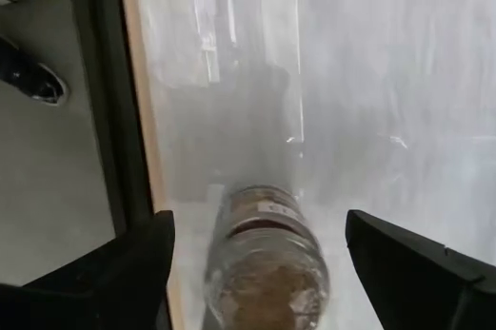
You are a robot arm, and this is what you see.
**Question:** What is the Euclidean distance from the gripper fingertips to the cork-lidded jar at pixel column 267, row 260? [centimeters]
**Answer:** 2.0cm

